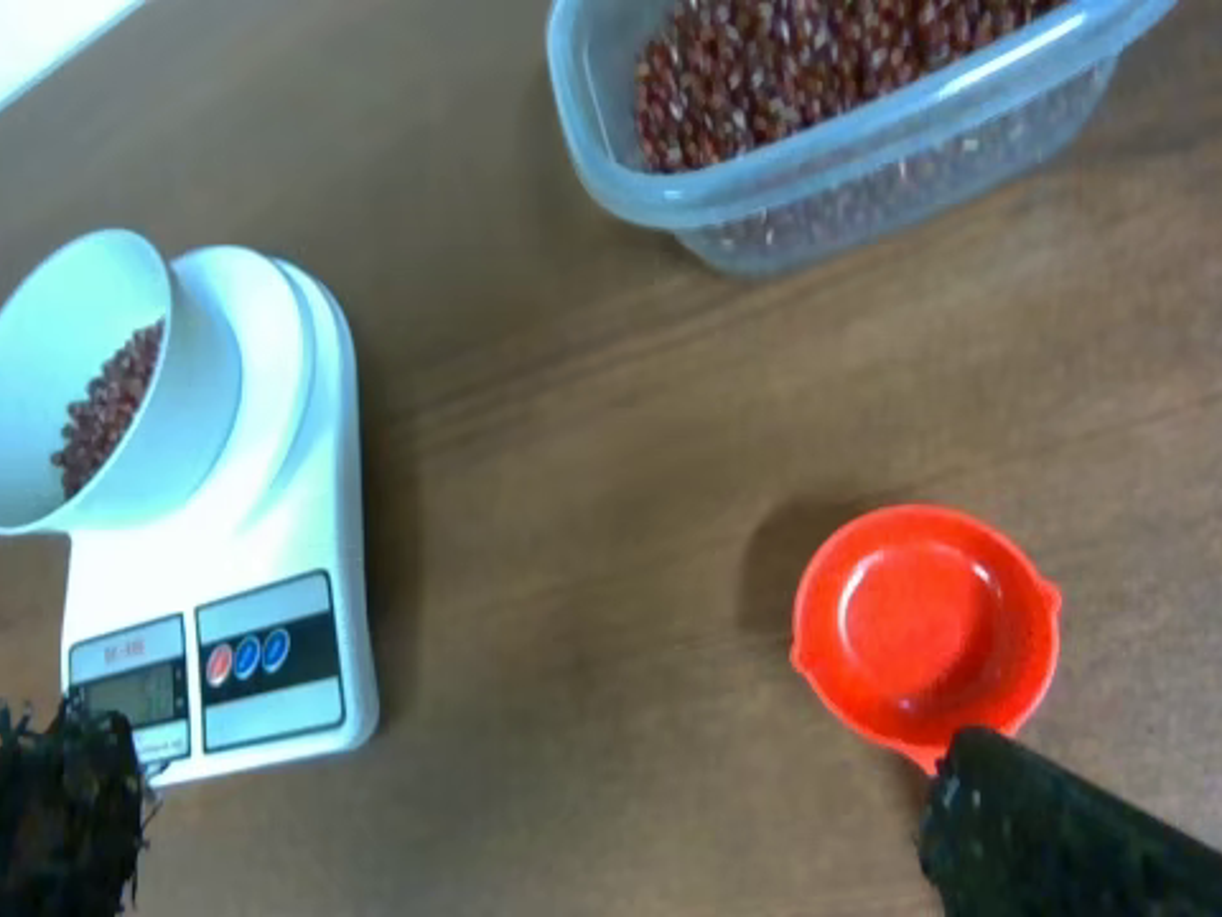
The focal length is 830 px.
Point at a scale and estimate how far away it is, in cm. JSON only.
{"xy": [215, 638], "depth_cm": 31.6}
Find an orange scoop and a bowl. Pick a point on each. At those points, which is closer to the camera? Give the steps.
Orange scoop: at (922, 653), depth ≈ 21.5 cm
Bowl: at (103, 289), depth ≈ 34.1 cm
Depths: 21.5 < 34.1
Closer: orange scoop
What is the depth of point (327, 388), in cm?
32.5
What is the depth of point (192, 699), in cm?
31.5
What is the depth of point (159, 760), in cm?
31.5
